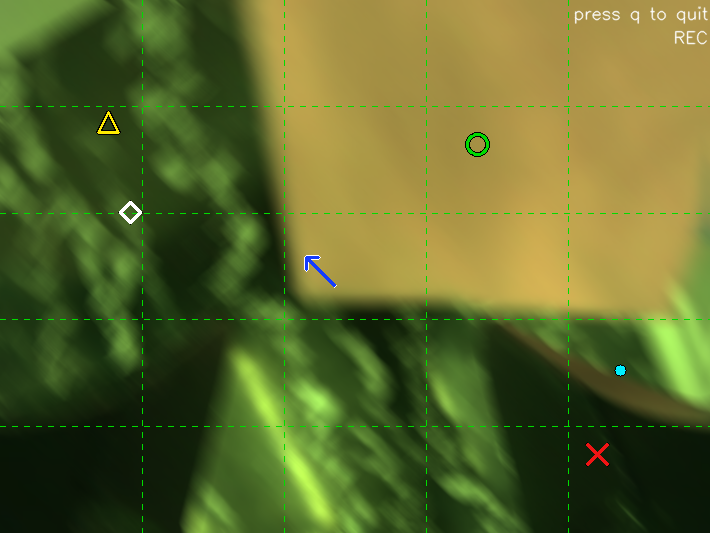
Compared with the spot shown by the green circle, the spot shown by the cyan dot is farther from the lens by 11.2 centimetres.
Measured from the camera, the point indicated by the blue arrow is 28.3 centimetres away.
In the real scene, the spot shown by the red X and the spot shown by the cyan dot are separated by 30.7 centimetres, point to point.
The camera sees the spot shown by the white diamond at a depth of 34.7 centimetres.
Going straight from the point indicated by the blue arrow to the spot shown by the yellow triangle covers 20.4 centimetres.
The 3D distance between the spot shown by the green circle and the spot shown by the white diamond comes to 27.5 centimetres.
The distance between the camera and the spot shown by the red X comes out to 7.7 centimetres.
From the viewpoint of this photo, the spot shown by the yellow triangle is 33.9 centimetres away.
